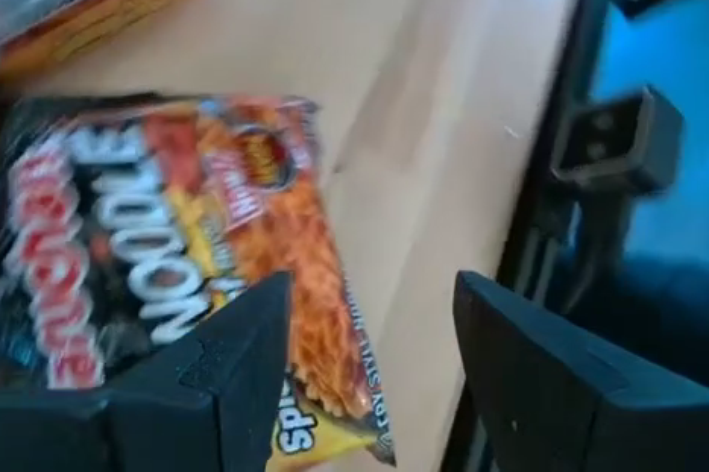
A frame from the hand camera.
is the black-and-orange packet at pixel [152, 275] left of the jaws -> yes
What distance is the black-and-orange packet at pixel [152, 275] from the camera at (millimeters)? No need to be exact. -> 142 mm
